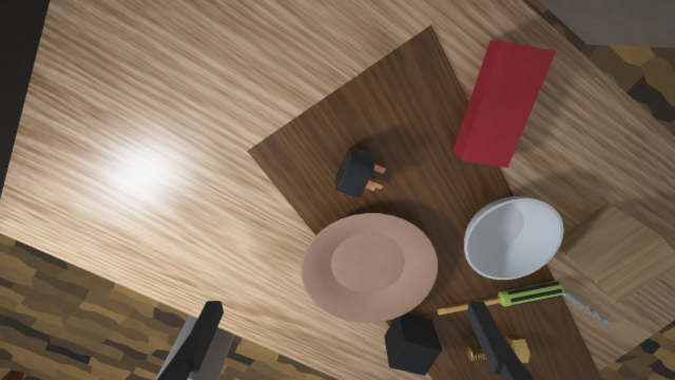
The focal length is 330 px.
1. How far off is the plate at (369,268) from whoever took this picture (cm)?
41.5
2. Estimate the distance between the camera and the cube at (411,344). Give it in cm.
40.6
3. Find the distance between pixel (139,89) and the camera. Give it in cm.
32.7
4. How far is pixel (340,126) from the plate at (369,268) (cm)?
18.4
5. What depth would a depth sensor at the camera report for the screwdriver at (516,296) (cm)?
41.8
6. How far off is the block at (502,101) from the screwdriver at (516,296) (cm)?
25.3
